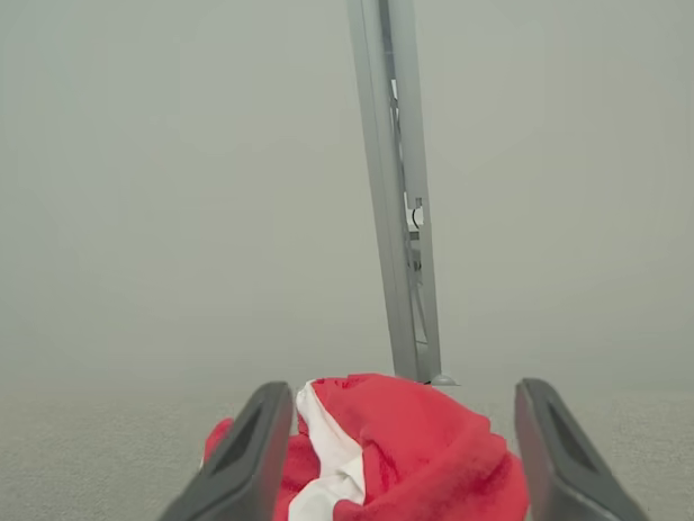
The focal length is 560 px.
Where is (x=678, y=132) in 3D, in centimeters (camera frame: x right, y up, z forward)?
(38.7, 15.0, 62.7)

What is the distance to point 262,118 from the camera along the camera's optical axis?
798 millimetres

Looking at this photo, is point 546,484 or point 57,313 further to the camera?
point 57,313

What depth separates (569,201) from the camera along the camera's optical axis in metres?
0.69

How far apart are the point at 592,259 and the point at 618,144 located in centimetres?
14.6

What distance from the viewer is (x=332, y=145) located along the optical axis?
2.546 feet

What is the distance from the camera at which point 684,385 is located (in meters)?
0.69

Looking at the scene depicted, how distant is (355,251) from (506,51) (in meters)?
0.33

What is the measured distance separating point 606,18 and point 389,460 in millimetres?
593

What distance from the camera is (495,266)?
75.0cm

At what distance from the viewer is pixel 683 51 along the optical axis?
1.989 feet

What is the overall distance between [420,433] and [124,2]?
0.79m

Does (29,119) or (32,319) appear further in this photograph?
(32,319)

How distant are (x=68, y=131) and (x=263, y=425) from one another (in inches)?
37.20

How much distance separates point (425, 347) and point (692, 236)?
0.39m

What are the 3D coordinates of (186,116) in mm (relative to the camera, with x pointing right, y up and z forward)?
(-228, 204, 837)

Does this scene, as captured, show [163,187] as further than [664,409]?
Yes

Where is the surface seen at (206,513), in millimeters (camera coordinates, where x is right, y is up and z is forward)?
(-19, -35, 77)

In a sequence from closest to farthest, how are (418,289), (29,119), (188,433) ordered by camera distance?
1. (188,433)
2. (418,289)
3. (29,119)

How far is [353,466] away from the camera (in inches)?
10.12

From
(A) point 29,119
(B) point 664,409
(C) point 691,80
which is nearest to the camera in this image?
(B) point 664,409

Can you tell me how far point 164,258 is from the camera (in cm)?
92.0

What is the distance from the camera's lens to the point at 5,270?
3.430 feet
